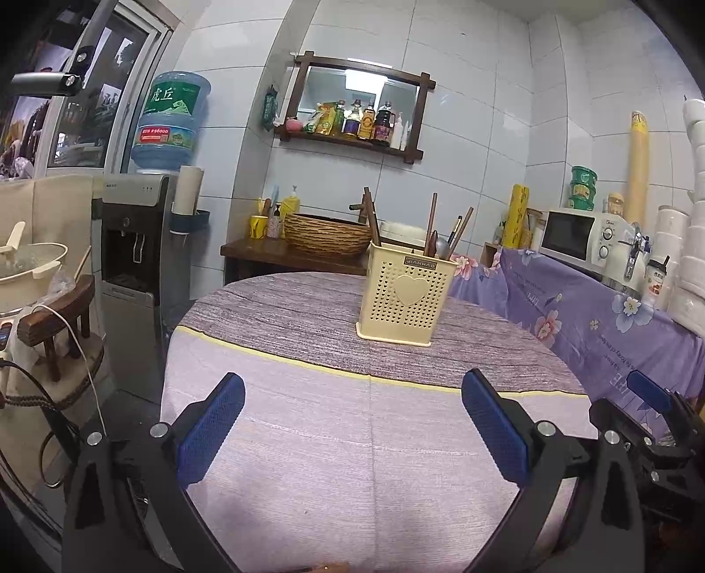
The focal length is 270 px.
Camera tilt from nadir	74 deg
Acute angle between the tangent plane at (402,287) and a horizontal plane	86 deg
